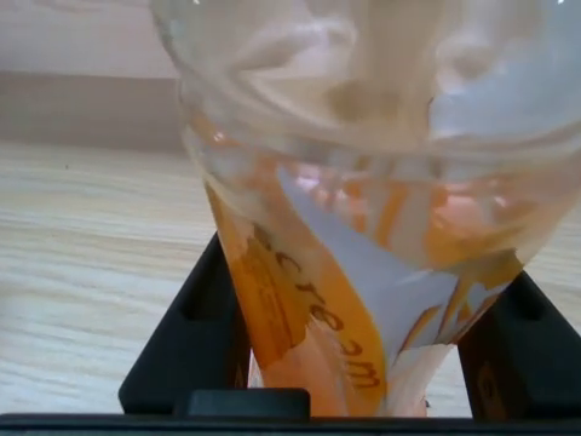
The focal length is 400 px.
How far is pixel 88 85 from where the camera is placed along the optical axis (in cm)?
42.4

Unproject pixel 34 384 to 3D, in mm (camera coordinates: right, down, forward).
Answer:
(-118, 77, 189)

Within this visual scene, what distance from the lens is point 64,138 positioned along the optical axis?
350 millimetres

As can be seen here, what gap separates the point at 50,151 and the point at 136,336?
0.700 ft

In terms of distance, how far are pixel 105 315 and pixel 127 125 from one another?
7.90 inches

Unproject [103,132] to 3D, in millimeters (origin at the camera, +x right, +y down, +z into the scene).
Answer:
(-160, -74, 351)

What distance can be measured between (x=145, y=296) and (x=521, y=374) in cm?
19.3

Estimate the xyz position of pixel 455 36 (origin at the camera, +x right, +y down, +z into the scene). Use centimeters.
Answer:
(13.2, -14.5, 30.1)

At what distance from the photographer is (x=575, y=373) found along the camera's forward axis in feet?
0.212

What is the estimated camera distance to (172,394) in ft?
0.219

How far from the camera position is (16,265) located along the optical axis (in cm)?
24.6

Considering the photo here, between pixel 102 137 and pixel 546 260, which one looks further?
pixel 102 137

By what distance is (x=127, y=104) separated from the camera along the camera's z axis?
15.09 inches

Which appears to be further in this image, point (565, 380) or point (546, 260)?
point (546, 260)

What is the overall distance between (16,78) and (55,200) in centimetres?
25.6

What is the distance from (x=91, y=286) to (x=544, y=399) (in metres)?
0.226

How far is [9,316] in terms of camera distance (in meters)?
0.219

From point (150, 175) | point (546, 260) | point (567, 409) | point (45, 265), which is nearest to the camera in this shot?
point (567, 409)

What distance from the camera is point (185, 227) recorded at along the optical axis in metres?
0.253

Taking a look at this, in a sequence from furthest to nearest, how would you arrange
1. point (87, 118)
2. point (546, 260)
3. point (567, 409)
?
point (87, 118) > point (546, 260) > point (567, 409)

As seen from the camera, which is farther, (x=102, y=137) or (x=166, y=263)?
(x=102, y=137)

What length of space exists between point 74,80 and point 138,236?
277mm

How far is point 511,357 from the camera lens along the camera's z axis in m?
0.070
